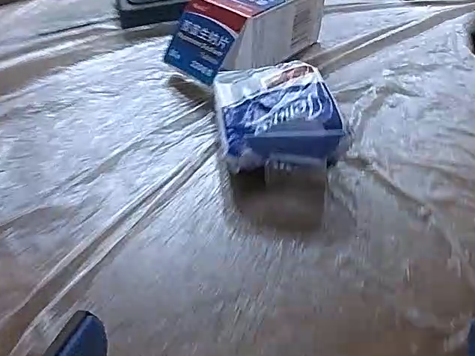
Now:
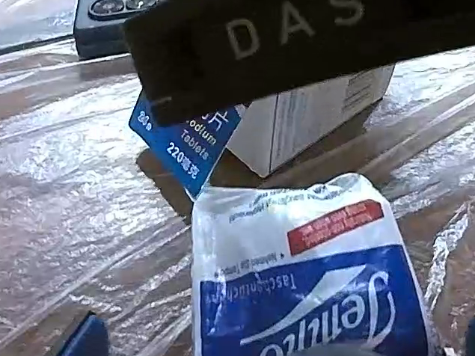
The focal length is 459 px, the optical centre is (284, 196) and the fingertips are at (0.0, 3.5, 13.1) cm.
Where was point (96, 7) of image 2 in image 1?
out of view
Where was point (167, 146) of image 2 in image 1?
[191, 63]
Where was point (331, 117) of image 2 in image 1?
[283, 51]
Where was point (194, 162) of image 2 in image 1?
[209, 68]
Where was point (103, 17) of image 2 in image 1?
[139, 3]
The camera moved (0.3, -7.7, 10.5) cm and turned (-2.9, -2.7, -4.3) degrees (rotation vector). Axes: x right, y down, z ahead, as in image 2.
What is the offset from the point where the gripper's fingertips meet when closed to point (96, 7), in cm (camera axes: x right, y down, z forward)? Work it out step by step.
Same point in image 1: out of view, so can't triangulate
Estimated depth ≈ 19.0 cm
Right of the camera ≈ -8.8 cm
Down from the camera ≈ -8.9 cm
From the fingertips = (right, down, depth) − fingertips = (-8.8, -8.9, 19.0) − (0.0, 3.5, 13.1) = (-8.8, -12.4, 5.9) cm
Between the fingers? no
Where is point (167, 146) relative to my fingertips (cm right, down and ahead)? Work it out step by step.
Same point in image 1: (191, 63)
Lens distortion: too large to triangulate
Estimated depth ≈ 14.5 cm
Right of the camera = (x − centre x) × depth / focal length = (167 − 284) × 14.5 / 459 = -3.7 cm
Down from the camera = (y − centre y) × depth / focal length = (146 − 196) × 14.5 / 459 = -1.6 cm
From the fingertips = (right, down, depth) − fingertips = (-3.7, -1.6, 14.5) − (0.0, 3.5, 13.1) = (-3.7, -5.1, 1.4) cm
Between the fingers? no
